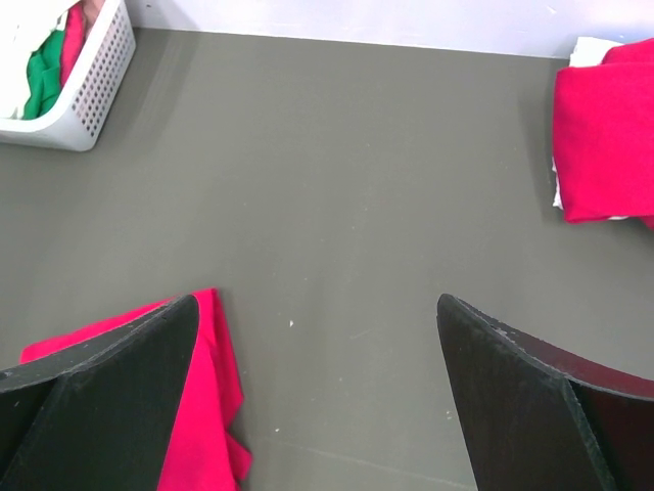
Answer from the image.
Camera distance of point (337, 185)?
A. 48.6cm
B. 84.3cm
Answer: A
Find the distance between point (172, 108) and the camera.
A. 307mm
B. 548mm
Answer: B
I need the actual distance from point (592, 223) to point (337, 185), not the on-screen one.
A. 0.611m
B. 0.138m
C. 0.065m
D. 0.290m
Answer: D
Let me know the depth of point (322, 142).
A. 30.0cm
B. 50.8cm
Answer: B
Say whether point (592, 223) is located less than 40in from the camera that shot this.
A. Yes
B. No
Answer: A
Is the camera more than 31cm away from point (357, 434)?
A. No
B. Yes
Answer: B
